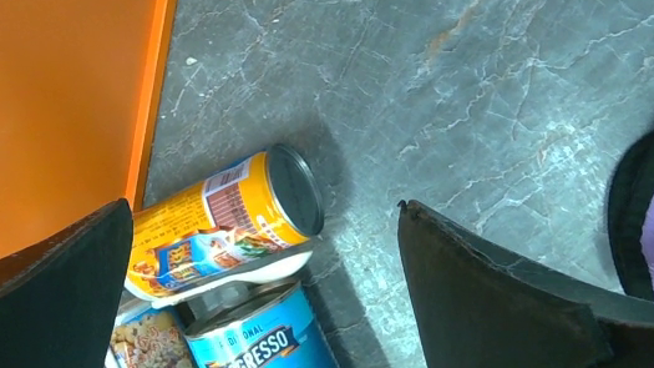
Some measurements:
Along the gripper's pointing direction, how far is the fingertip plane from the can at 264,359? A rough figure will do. 8 mm
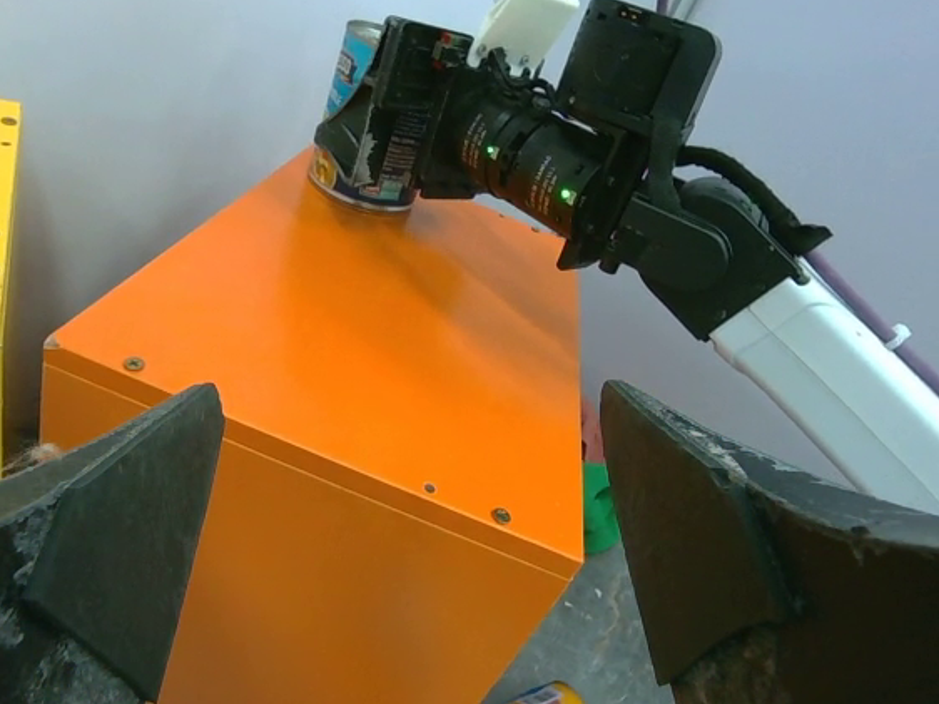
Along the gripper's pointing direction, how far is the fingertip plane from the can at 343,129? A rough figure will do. 283 mm
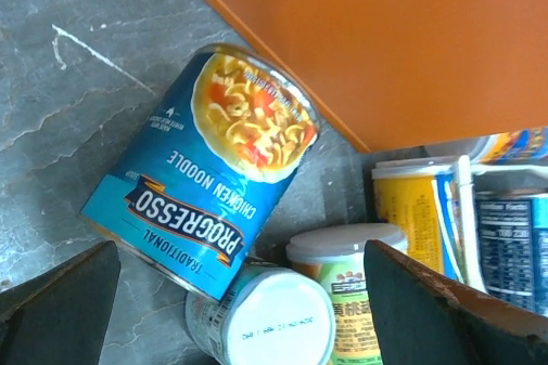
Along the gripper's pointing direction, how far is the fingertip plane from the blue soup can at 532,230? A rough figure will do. 91 mm
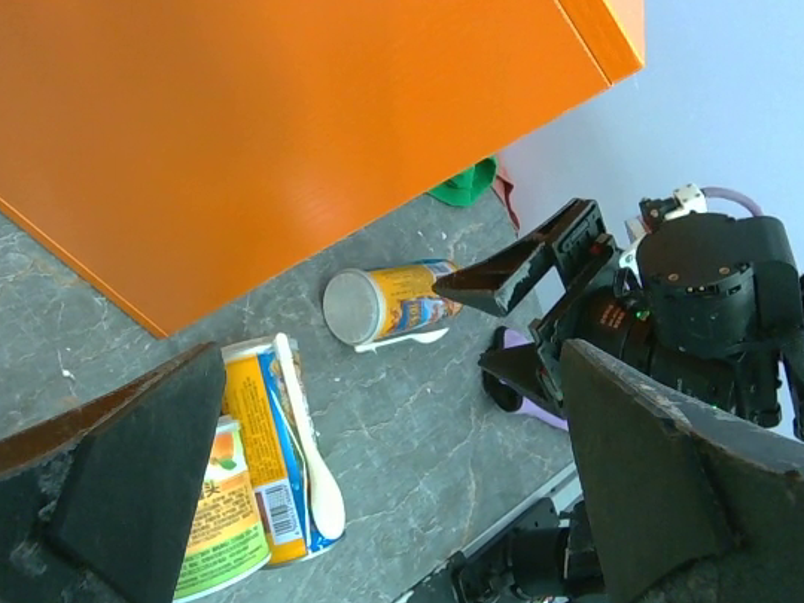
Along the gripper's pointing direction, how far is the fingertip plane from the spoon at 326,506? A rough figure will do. 41 mm
